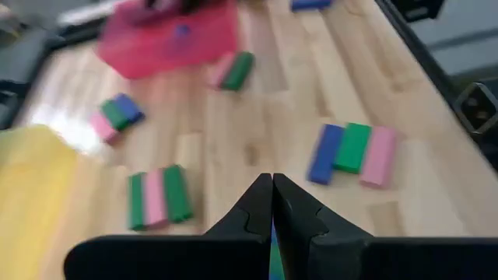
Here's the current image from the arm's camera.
The width of the blue block near <322, 164> is 2.3 centimeters.
The camera depth at the blue block near <322, 164> is 29.7 centimeters.
The breadth of the green block near <348, 159> is about 2.7 centimeters.
The real-world width of the pink block near <377, 162> is close to 3.0 centimeters.
The pink block near <377, 162> and the blue block near <322, 164> sit about 6.4 centimeters from each other.
